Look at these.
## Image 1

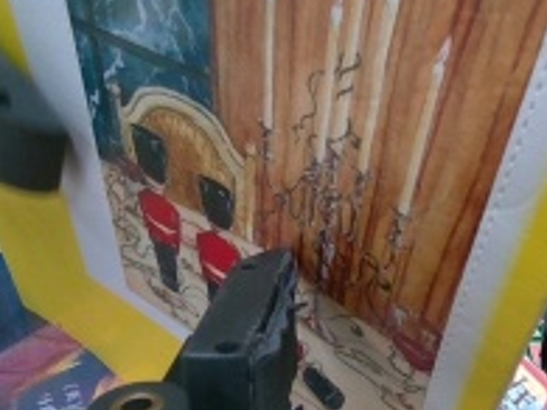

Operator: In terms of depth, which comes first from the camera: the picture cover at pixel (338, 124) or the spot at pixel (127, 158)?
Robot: the picture cover at pixel (338, 124)
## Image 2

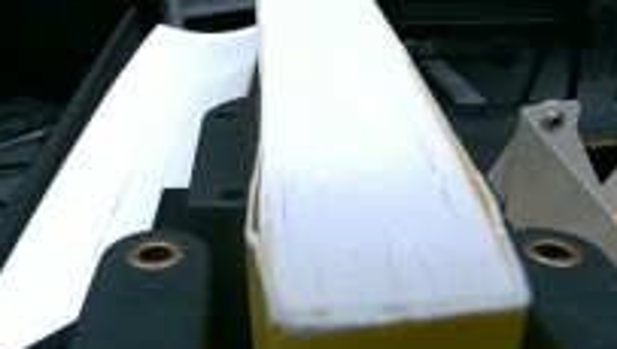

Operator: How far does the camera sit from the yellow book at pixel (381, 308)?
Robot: 57 millimeters
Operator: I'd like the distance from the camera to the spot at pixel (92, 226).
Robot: 112 millimeters
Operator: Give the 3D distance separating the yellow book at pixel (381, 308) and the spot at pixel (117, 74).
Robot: 132 millimeters
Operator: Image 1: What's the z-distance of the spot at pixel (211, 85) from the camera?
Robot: 109 millimeters
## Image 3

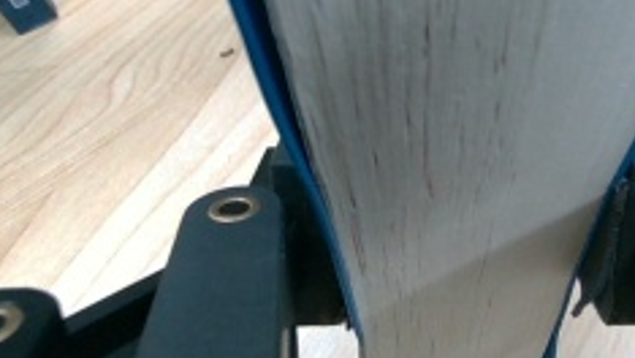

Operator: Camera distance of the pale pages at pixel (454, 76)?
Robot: 55 millimeters
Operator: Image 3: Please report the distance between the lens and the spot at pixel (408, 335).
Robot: 91 millimeters
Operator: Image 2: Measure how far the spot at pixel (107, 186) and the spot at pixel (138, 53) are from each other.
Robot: 71 millimeters
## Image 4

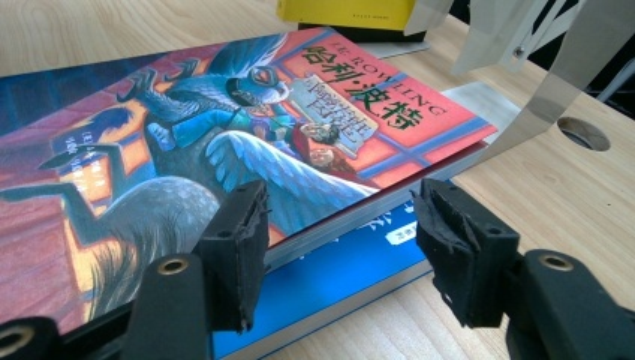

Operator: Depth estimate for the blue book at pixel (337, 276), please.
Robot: 145 millimeters
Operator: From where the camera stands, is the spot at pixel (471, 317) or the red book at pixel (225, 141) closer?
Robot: the spot at pixel (471, 317)
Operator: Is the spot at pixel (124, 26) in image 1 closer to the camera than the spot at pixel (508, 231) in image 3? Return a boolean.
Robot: false
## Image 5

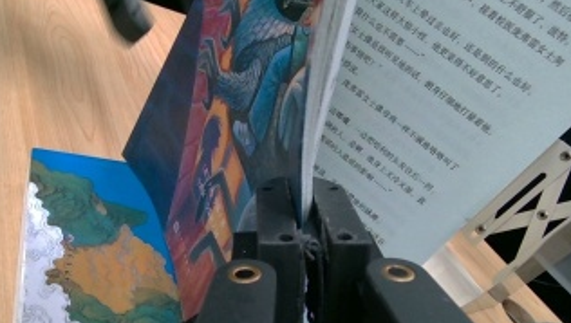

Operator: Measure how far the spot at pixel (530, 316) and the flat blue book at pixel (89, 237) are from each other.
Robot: 457 millimeters
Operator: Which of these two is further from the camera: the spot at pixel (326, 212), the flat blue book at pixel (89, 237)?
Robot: the flat blue book at pixel (89, 237)
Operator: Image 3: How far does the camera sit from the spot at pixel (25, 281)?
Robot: 174 millimeters
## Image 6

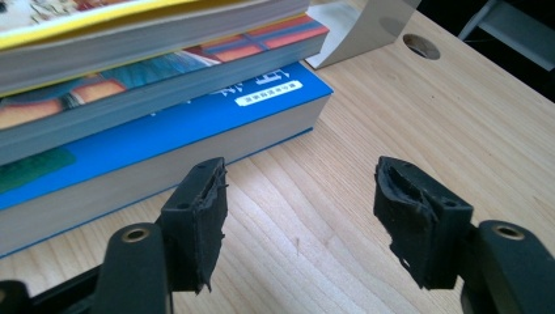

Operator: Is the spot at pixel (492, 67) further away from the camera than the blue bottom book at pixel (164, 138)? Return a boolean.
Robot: true
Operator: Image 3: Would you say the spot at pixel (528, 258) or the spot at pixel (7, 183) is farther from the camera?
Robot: the spot at pixel (7, 183)
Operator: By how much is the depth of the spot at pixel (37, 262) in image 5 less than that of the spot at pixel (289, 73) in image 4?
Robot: 62 millimeters
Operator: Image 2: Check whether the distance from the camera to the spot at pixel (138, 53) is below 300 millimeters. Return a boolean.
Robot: true
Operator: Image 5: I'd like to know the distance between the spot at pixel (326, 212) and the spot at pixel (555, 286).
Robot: 2249 millimeters
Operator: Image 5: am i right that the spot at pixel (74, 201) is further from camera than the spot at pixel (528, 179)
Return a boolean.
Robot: false
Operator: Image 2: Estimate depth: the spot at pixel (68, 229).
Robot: 114 millimeters
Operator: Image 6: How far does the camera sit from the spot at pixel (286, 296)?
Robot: 141 millimeters
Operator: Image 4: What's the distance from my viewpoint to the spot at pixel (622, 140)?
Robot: 318 millimeters
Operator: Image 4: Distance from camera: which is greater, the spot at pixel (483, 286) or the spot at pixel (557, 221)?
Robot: the spot at pixel (557, 221)
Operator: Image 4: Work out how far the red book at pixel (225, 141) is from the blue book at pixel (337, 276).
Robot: 87 millimeters
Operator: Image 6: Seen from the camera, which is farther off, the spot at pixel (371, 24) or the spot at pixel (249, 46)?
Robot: the spot at pixel (371, 24)
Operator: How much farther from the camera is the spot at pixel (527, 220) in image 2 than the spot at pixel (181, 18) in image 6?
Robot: 126 millimeters
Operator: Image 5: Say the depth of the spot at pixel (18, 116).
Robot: 258 millimeters
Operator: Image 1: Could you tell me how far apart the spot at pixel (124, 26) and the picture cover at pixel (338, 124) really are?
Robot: 49 millimeters
